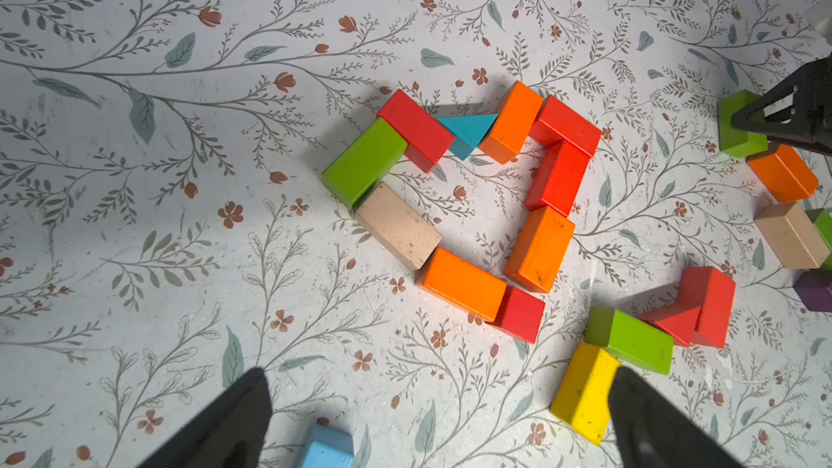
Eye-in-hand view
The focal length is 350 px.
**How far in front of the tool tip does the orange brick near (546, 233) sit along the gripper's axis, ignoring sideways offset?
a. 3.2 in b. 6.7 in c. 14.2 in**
b. 6.7 in

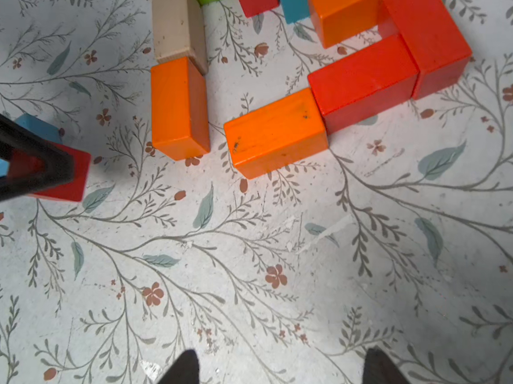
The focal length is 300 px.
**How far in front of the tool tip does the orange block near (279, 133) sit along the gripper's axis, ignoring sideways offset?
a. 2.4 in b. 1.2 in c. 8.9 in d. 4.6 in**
d. 4.6 in

